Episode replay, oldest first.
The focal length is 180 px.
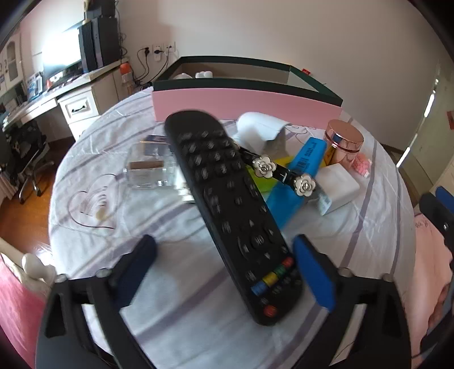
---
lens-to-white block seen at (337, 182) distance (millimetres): 134
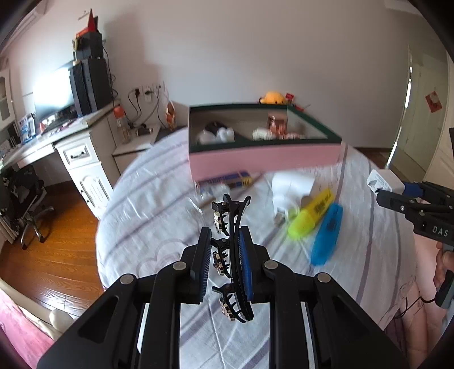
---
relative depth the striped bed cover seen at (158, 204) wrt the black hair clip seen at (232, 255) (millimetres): 122
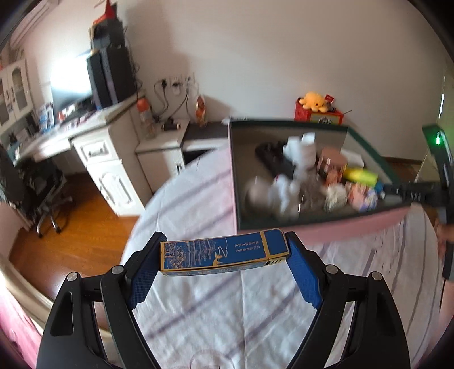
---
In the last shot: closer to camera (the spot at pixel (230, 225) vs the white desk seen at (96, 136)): spot at pixel (230, 225)
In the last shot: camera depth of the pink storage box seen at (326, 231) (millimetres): 159
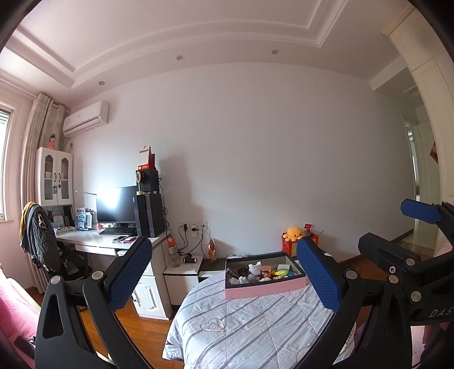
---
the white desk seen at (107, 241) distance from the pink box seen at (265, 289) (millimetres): 1315
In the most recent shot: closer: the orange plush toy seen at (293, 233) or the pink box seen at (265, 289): pink box
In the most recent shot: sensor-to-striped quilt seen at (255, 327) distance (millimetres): 341
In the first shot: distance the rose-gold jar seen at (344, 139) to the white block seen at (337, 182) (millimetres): 45
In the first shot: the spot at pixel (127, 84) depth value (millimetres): 861
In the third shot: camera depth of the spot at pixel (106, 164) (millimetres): 815
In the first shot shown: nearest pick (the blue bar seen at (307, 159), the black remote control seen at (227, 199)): black remote control
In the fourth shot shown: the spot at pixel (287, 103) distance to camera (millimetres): 1732
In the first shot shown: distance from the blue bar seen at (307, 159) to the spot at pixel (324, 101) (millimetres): 144
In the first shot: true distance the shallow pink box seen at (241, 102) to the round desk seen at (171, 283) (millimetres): 214
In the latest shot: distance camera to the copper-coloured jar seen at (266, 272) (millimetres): 588
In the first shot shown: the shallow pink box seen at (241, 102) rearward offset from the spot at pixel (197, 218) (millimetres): 83
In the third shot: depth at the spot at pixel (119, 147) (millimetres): 790
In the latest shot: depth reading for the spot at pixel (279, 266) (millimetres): 658
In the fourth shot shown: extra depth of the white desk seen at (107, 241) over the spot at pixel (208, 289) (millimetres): 622
